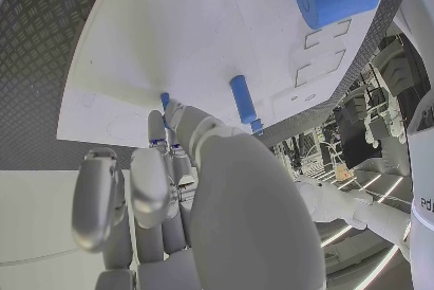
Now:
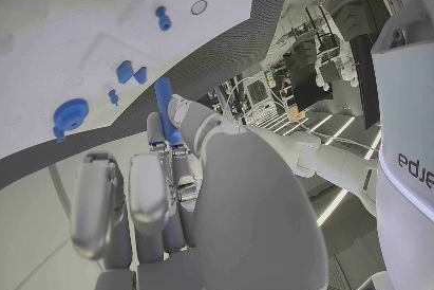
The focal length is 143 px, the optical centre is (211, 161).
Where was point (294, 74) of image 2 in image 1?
[343, 130]
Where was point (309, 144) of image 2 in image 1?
[364, 200]
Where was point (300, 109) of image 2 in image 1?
[348, 167]
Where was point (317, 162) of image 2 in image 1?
[369, 216]
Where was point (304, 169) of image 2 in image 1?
[358, 222]
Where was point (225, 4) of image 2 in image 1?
[322, 94]
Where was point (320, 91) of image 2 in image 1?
[369, 148]
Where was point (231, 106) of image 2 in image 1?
[292, 159]
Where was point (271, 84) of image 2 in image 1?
[320, 138]
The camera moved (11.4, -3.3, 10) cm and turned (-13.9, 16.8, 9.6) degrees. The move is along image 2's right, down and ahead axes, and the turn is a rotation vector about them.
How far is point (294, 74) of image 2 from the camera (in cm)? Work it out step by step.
Match in image 1: (343, 130)
Lens distortion: too large to triangulate
Depth by eye ~ 221.3 cm
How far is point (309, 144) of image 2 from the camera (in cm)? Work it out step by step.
Match in image 1: (364, 200)
Lens distortion: too large to triangulate
Depth by eye ~ 37.6 cm
